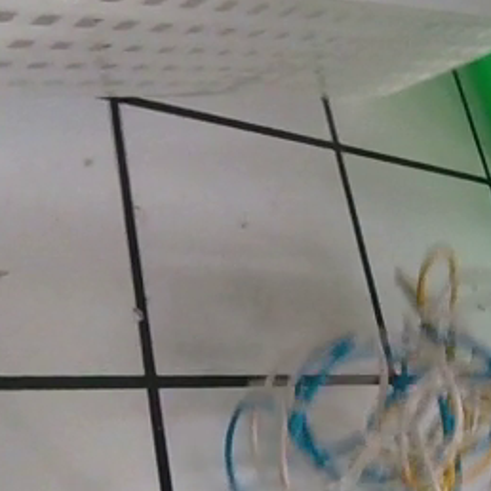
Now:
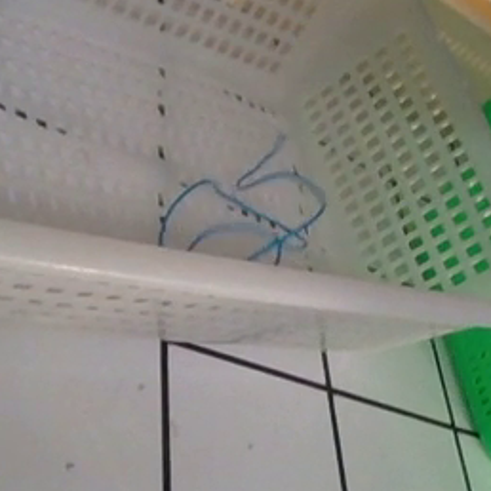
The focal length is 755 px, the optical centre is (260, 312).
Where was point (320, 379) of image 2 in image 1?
[324, 135]
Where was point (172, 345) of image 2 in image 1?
[123, 103]
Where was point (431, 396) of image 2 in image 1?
[460, 147]
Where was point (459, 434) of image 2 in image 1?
out of view
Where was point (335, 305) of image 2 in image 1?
out of view
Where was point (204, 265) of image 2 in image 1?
out of view
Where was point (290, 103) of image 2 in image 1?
out of view
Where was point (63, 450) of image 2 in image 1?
out of view
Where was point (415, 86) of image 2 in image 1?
out of view
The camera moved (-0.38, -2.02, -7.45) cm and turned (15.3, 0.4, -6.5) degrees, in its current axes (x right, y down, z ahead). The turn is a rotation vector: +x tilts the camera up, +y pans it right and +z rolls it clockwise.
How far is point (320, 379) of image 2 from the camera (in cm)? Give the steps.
Same point in image 1: (324, 135)
Lens distortion: small
Corrected for the turn = (324, 135) rotated by (-15.3, -0.4, 6.5) degrees = (325, 347)
Shift in y = 347 - 379 = -32 px
Pixels from centre = 347 - 312 = 35 px
Depth = (focal length * move down - pixels from centre * move ahead) / shift = (755 * (-2.02) - 35 * (-7.45)) / (-32) = (-1525.1 - (-260.75)) / (-32) = -1264.35 / (-32) = 39.5 cm
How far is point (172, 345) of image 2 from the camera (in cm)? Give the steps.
Same point in image 1: (123, 103)
Lens distortion: small
Corrected for the turn = (123, 103) rotated by (-15.3, -0.4, 6.5) degrees = (135, 295)
Shift in y = 295 - 345 = -50 px
Pixels from centre = 295 - 312 = -17 px
Depth = (focal length * move down - pixels from centre * move ahead) / shift = (755 * (-2.02) - (-17) * (-7.45)) / (-50) = (-1525.1 - 126.65) / (-50) = -1651.75 / (-50) = 33.0 cm
